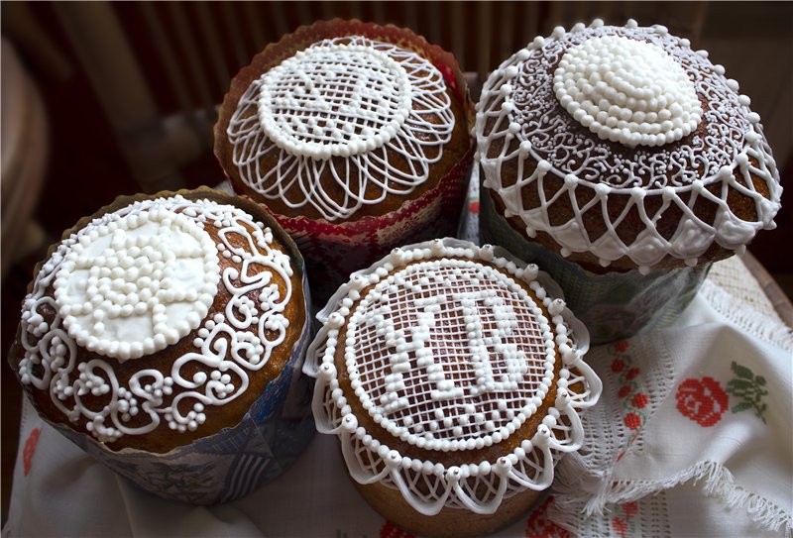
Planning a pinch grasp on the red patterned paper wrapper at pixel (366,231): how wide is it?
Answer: 12.6 centimetres
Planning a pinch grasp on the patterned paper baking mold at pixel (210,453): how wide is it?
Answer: 13.8 centimetres
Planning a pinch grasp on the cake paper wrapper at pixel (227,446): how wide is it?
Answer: 13.2 centimetres
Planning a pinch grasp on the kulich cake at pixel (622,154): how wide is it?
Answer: 13.7 centimetres
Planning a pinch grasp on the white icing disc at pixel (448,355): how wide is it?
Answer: 9.0 centimetres
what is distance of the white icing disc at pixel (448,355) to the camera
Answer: 49.1 centimetres
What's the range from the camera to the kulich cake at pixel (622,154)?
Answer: 49.2 centimetres
